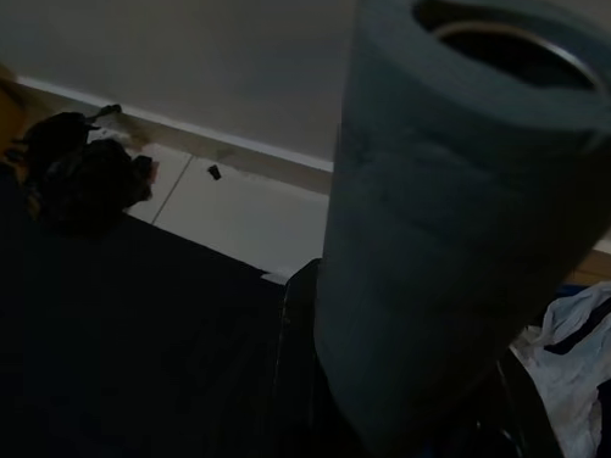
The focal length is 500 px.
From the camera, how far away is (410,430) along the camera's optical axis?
68 millimetres

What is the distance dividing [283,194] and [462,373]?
70.9cm

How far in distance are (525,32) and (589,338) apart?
17.71 inches

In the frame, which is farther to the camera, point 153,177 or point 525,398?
point 153,177

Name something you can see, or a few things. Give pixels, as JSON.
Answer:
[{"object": "thick grey foam-covered tube", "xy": [473, 195]}]

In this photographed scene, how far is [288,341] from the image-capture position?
0.226 ft

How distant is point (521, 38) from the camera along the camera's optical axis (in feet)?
0.204

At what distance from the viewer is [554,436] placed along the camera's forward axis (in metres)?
0.064

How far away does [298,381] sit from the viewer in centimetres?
6.3

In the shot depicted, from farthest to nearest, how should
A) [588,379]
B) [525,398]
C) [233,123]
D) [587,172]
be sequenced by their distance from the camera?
1. [233,123]
2. [588,379]
3. [525,398]
4. [587,172]

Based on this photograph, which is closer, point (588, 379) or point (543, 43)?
point (543, 43)

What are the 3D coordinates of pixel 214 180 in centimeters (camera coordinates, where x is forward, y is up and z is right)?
(81.0, 7.8, -14.6)

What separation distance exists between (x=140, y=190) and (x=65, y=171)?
11.5 centimetres

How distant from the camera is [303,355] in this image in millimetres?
67

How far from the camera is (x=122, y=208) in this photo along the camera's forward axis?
32.84 inches

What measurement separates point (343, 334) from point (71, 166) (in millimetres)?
840

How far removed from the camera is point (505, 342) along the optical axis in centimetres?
5.9

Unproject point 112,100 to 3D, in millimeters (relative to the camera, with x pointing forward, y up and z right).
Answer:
(829, 211, -315)
